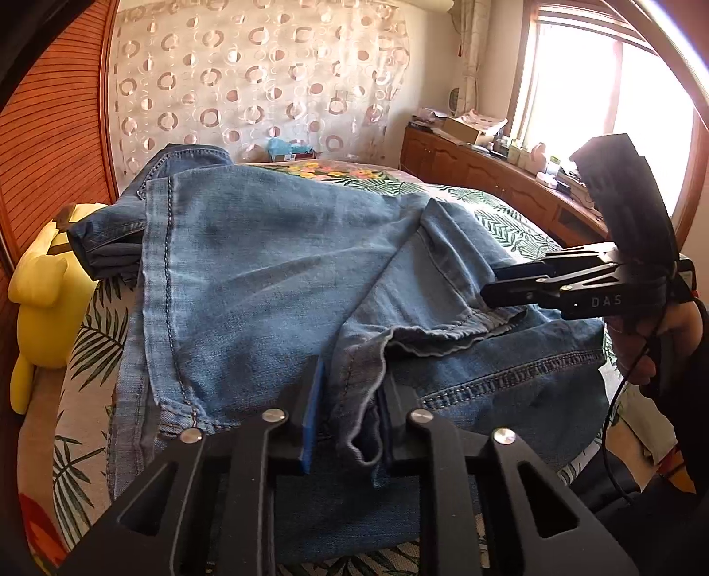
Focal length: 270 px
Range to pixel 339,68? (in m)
Approximately 1.387 m

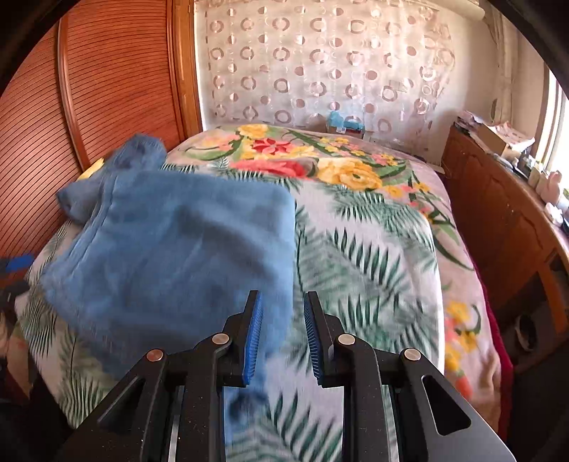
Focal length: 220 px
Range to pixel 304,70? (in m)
Approximately 1.375 m

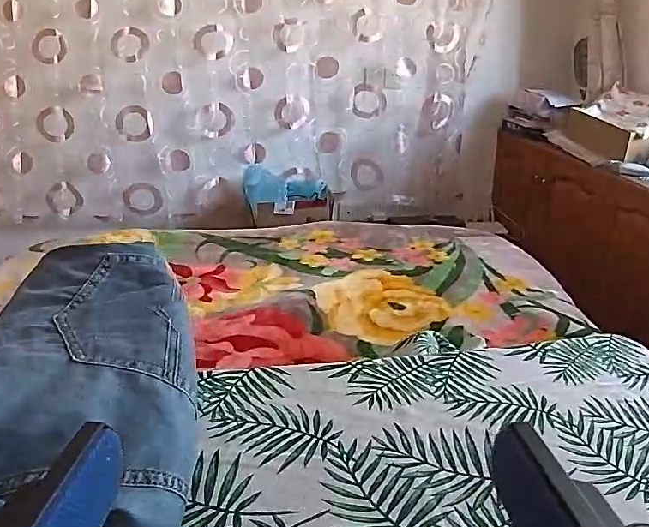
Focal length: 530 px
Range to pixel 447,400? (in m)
Approximately 0.427 m

